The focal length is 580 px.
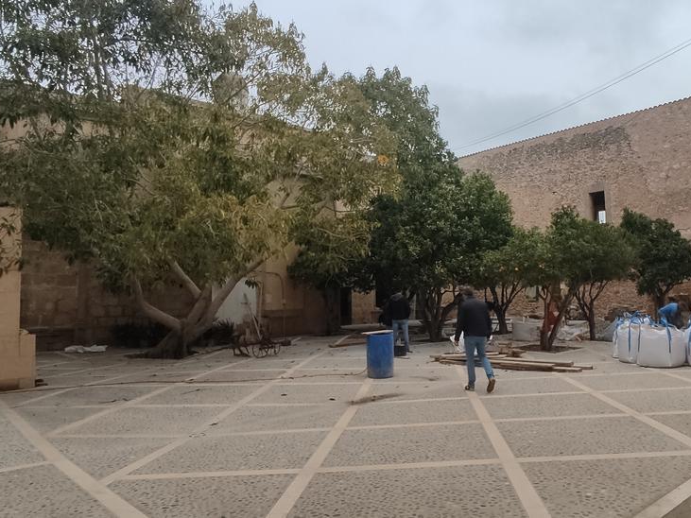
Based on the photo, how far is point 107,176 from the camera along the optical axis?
30.5 feet

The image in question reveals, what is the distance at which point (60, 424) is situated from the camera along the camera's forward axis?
7026 mm

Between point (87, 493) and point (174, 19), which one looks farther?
point (174, 19)

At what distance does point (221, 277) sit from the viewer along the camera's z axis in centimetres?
1117

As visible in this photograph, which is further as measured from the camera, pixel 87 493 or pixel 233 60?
pixel 233 60

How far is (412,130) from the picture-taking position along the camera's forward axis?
1644 cm

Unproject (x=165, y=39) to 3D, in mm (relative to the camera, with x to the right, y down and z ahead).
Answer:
(-2969, -3705, 10297)

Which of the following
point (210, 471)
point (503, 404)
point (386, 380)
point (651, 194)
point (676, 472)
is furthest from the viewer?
point (651, 194)

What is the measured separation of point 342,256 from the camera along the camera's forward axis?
12912 millimetres

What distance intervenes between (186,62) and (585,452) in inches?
363

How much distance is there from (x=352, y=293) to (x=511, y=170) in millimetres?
10703

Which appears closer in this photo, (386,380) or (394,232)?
(386,380)

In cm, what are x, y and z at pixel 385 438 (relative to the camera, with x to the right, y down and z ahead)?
(39, 171, 555)

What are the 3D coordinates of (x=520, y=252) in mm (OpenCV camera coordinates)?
(4112, -144, 13212)

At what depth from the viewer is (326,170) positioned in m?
11.9

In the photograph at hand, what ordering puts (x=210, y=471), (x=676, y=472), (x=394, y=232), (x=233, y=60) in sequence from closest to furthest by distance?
(x=676, y=472)
(x=210, y=471)
(x=233, y=60)
(x=394, y=232)

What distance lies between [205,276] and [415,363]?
14.2ft

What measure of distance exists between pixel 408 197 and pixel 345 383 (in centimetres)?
762

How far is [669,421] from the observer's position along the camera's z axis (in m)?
5.59

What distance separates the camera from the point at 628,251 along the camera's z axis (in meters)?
13.6

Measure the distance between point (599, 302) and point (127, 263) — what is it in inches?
787

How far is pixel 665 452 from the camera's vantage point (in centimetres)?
452

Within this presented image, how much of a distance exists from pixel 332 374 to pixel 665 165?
1734 cm
